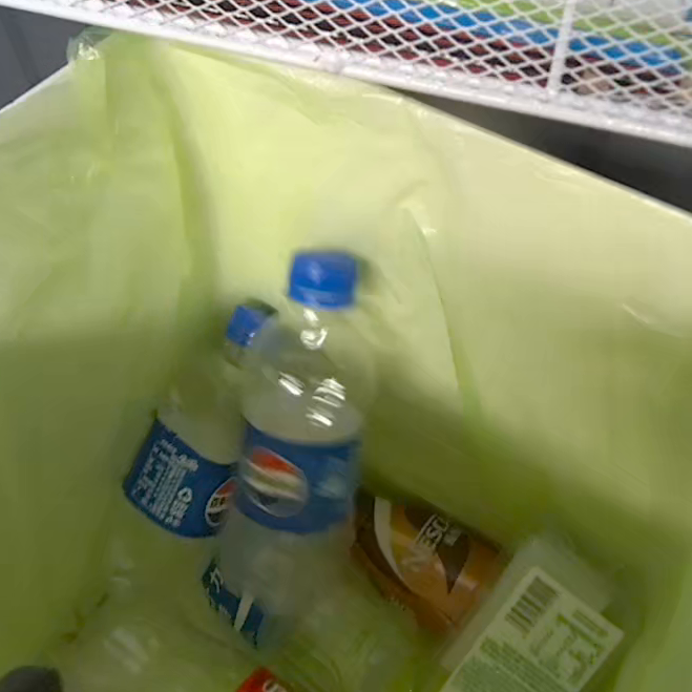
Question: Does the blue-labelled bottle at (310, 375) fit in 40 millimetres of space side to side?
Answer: no

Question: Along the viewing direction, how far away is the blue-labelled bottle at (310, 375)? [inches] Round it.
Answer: It's about 14 inches away.

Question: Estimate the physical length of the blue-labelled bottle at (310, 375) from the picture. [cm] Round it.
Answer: Somewhere around 21 centimetres.

